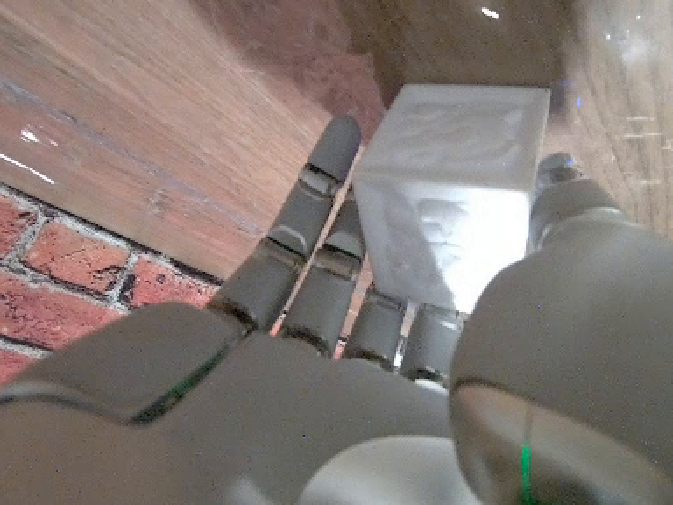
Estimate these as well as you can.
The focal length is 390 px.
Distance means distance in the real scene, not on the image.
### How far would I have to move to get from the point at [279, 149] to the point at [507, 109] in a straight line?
13.5 cm

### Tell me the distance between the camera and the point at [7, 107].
28.4 cm

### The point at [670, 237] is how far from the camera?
17.2 cm

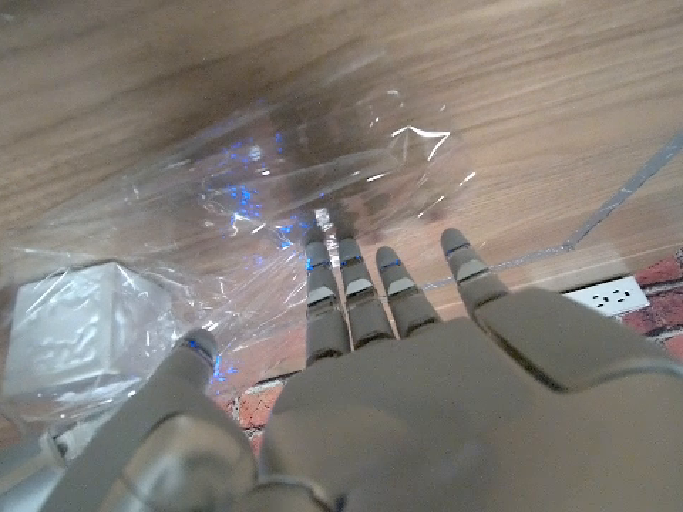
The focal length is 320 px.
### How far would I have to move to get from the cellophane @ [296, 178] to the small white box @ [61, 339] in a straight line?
11.9 cm

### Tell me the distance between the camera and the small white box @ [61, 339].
13.1 cm

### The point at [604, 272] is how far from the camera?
44.4 cm

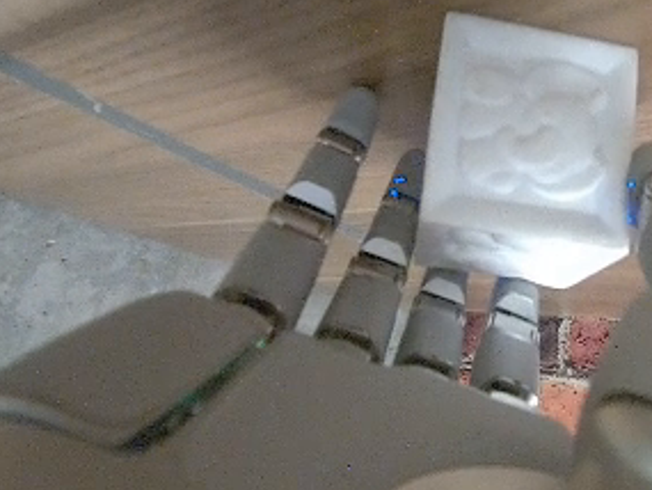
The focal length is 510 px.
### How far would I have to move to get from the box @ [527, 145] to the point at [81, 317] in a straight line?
44.1 cm

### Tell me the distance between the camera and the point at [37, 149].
31.6 cm

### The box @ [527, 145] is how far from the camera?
10.9 cm

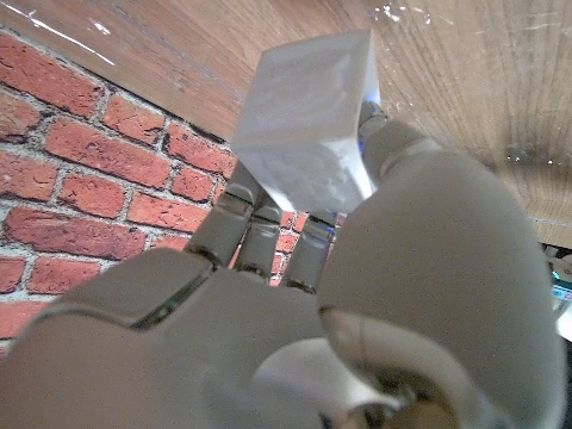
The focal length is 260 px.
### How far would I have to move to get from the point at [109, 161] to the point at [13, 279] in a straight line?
21.4 cm

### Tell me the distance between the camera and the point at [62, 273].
49.8 cm

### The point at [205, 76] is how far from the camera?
33.1 cm

